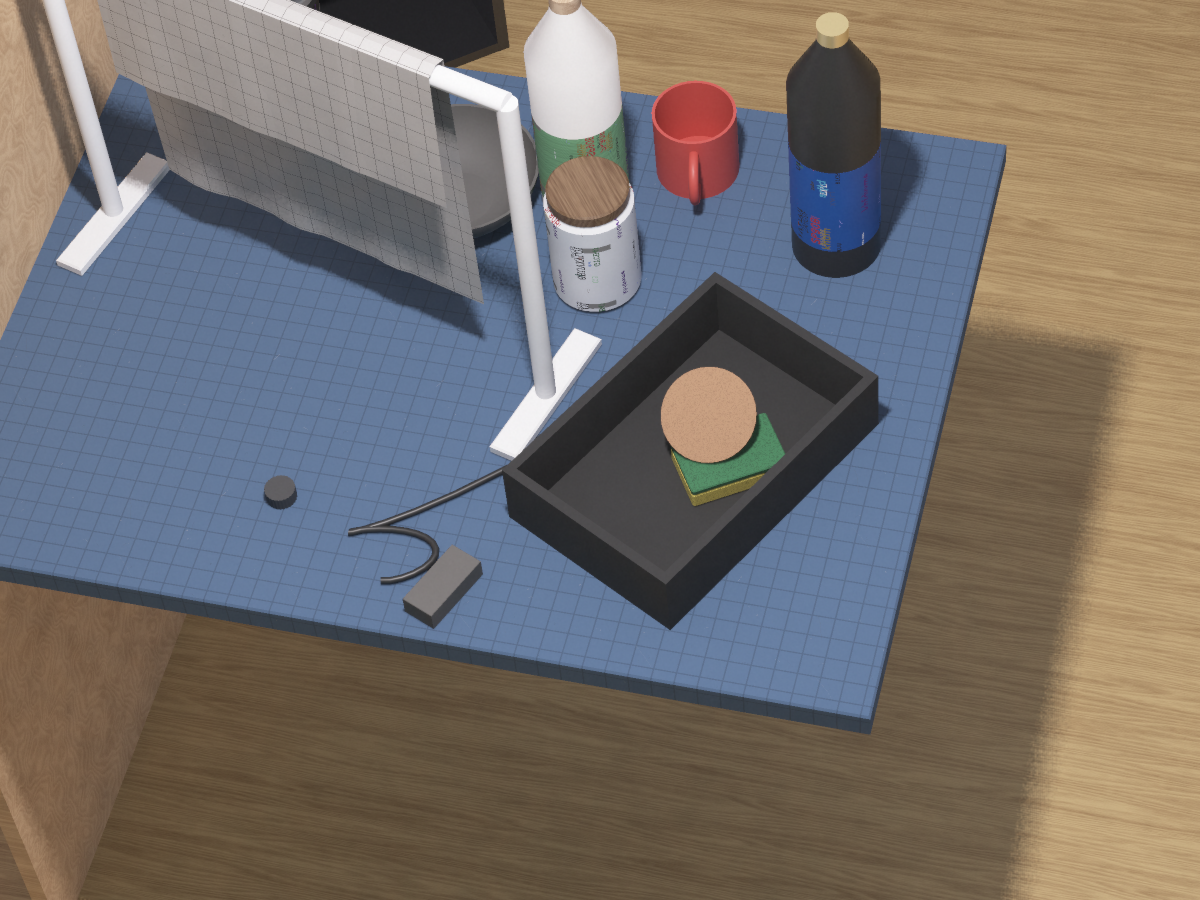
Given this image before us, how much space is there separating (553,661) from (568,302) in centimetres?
40.9

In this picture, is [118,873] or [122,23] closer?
[122,23]

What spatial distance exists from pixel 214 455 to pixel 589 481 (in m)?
0.36

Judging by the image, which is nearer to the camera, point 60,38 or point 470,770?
point 60,38

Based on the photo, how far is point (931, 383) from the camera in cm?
317.3

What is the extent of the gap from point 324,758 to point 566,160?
954 mm

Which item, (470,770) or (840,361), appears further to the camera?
(470,770)

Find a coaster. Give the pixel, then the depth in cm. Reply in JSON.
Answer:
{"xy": [708, 415], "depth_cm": 310.2}

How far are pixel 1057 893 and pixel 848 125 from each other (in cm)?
103.5

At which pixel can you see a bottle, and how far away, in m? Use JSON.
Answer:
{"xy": [574, 89], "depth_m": 3.125}

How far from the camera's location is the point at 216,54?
301.4 centimetres

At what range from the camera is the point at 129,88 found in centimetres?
347.4

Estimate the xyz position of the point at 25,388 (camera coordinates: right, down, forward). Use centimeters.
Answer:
(-56.0, -6.0, 324.7)

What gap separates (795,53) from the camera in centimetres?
446.1

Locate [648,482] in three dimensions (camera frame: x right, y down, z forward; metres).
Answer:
(0.045, 0.030, 3.124)

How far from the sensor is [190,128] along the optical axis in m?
3.19

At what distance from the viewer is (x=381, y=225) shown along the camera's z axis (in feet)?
10.32

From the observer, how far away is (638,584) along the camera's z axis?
3010 millimetres

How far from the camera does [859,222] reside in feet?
10.50
